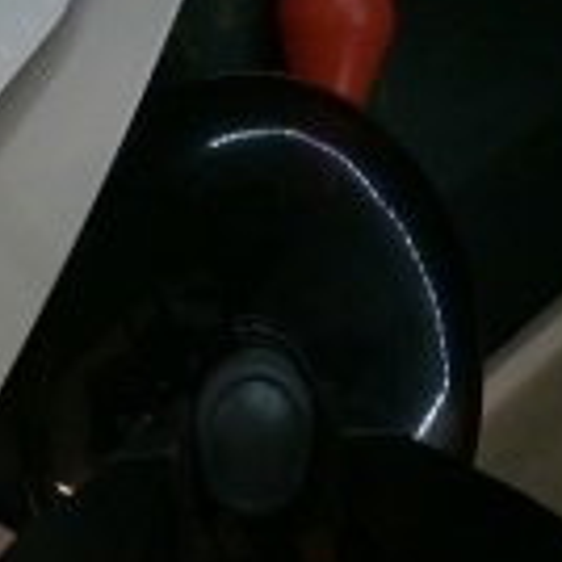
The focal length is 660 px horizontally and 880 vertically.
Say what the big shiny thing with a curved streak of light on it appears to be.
It appears to be a glossy black round lid or a similar rounded object.
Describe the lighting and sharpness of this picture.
The picture is dim and rather blurry, with most of the scene in deep shadow.
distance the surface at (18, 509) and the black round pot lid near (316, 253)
10.8 cm
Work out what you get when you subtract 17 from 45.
28
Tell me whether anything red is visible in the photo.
Yes, there is.
